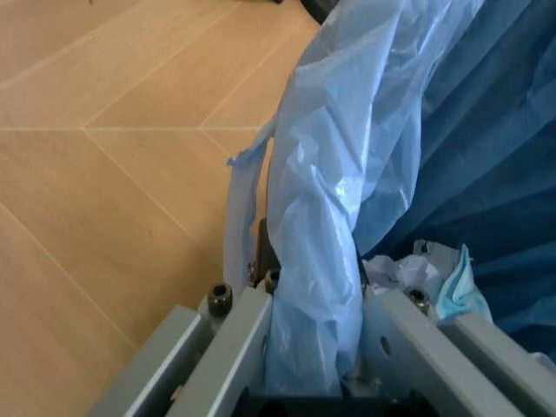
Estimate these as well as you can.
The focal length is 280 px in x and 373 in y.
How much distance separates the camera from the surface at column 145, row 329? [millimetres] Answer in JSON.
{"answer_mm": 389}
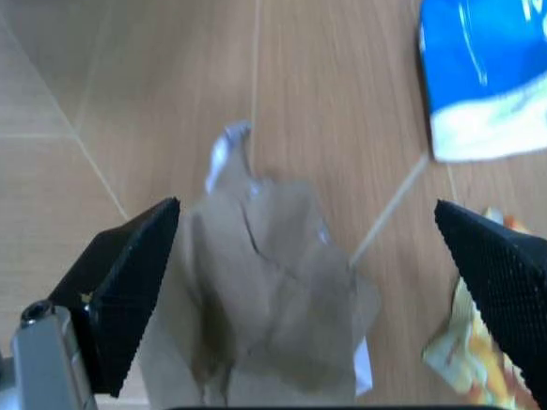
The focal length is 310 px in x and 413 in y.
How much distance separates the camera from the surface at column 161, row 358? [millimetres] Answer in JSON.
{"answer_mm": 196}
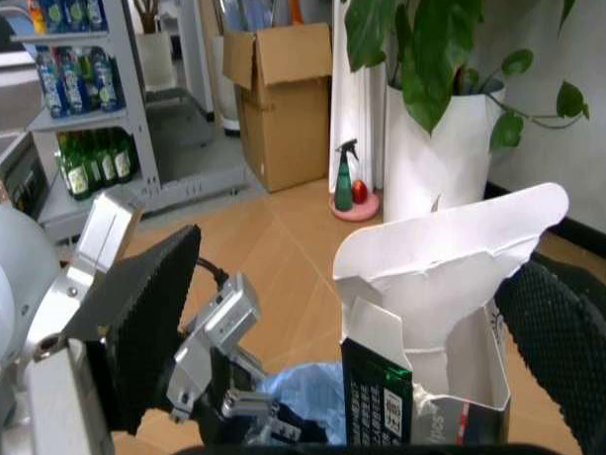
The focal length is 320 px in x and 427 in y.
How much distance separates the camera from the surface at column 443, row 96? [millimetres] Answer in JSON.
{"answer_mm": 840}
